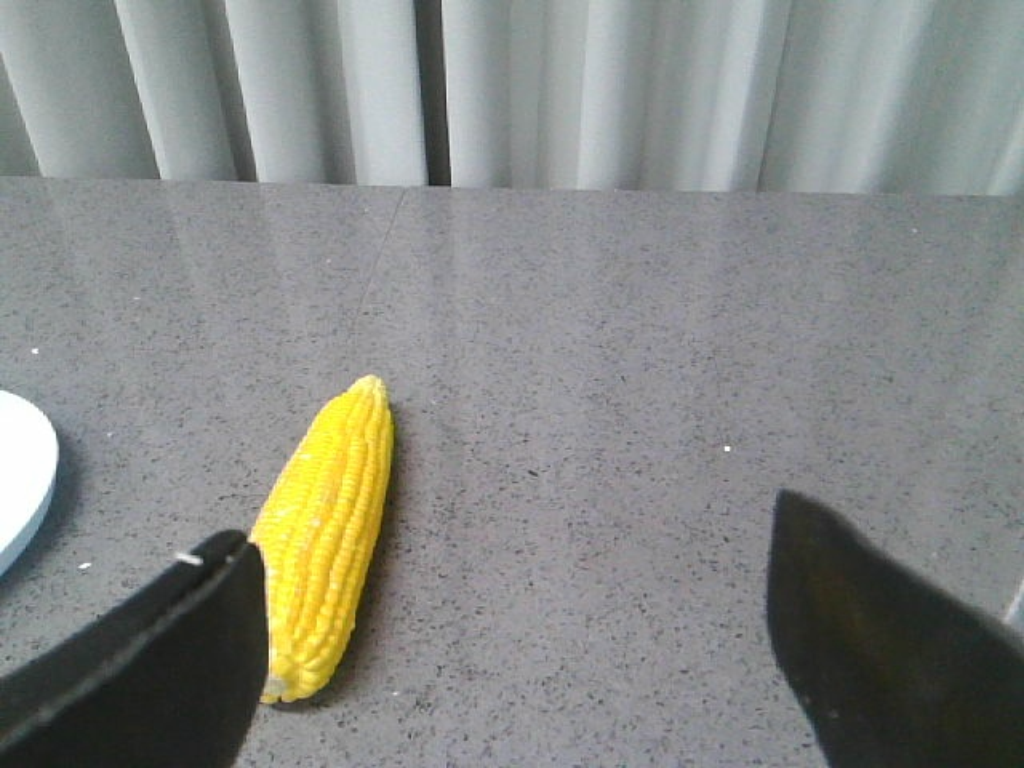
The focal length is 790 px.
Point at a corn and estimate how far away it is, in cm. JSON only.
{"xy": [317, 524], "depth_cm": 32.0}
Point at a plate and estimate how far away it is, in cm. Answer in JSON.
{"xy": [26, 431], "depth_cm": 41.1}
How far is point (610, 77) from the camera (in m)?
0.652
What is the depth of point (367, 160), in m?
0.711
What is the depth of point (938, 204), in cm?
67.1
